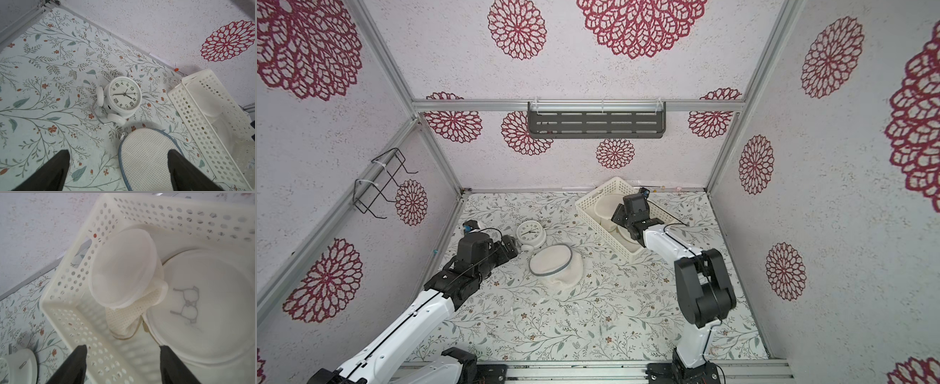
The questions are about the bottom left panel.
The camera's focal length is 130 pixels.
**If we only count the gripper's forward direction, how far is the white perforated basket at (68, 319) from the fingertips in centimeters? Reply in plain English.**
The approach depth from the fingertips to the white perforated basket at (68, 319) is about 12.4 cm.

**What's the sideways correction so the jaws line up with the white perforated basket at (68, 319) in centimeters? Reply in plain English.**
Compared with the fingertips, the white perforated basket at (68, 319) sits off to the side by 10.7 cm to the left.

